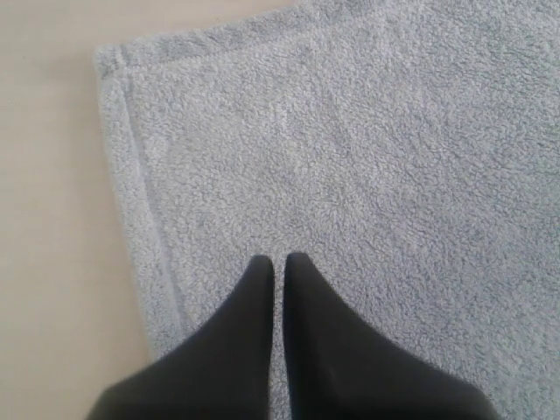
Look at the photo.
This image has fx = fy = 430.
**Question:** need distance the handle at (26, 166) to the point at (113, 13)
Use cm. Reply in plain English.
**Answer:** I'd need a view that shows the handle, and this one doesn't.

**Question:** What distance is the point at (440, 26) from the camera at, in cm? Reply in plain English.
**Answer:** Estimated at 27.1 cm.

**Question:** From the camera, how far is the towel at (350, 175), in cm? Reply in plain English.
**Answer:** Estimated at 25.0 cm.

